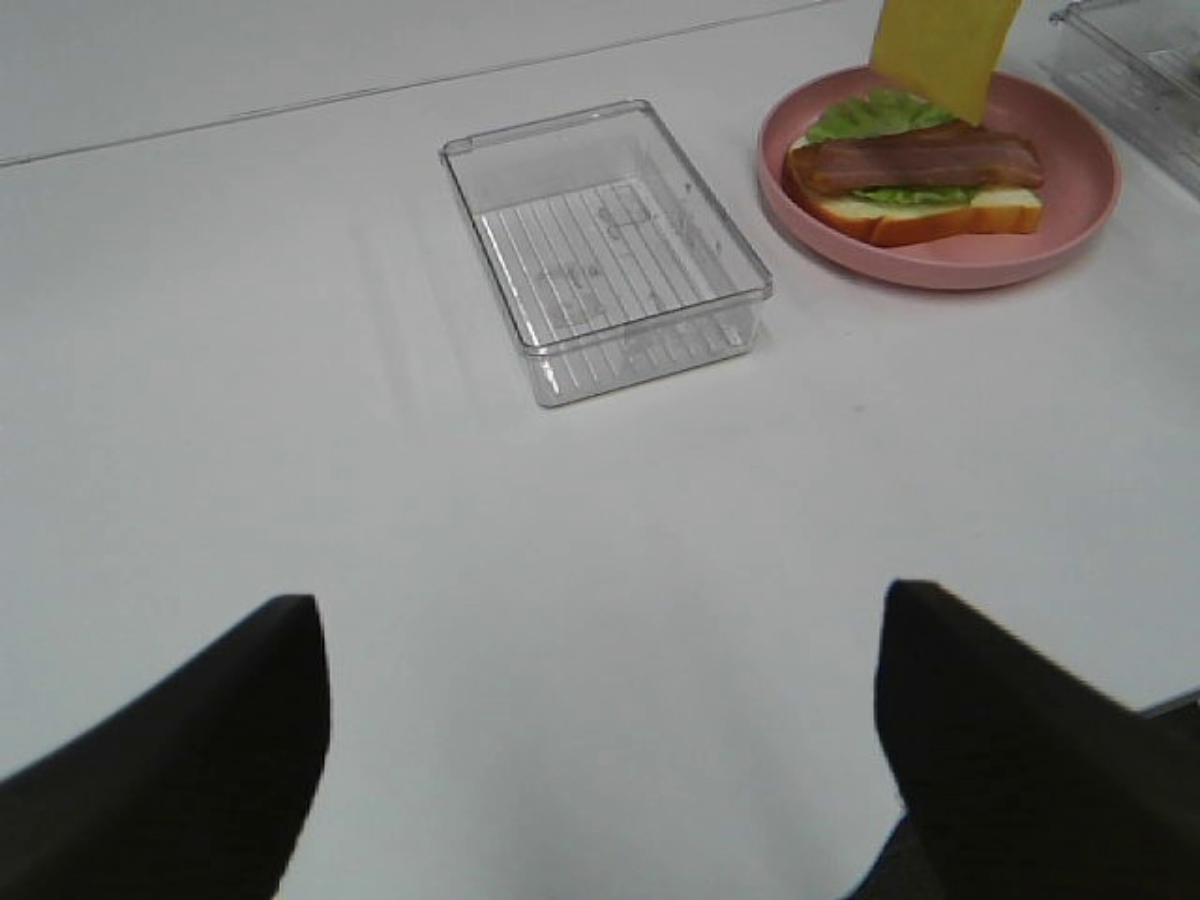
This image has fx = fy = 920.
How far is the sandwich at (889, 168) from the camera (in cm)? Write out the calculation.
Actual span ≈ 14.8 cm
Edge pixels: (803, 136), (1038, 224)
Span in pixels = √((1038 - 803)² + (224 - 136)²) = 251 px
Distance = focal length · actual span / span in pixels = 920 · 14.8 / 251 = 54.2 cm
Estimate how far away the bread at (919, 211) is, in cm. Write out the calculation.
Actual span ≈ 14.6 cm
Edge pixels: (785, 191), (1035, 229)
Span in pixels = √((1035 - 785)² + (229 - 191)²) = 253 px
Distance = focal length · actual span / span in pixels = 920 · 14.6 / 253 = 53.1 cm
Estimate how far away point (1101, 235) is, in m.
0.550
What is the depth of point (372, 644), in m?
0.391
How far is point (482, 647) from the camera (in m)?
0.388
